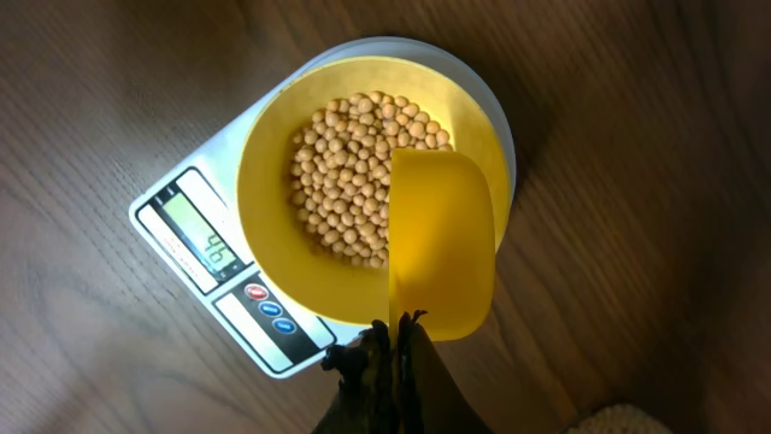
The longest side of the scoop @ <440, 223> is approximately 6 centimetres.
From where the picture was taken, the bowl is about 20 centimetres away.
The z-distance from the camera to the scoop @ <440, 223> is 12 centimetres.
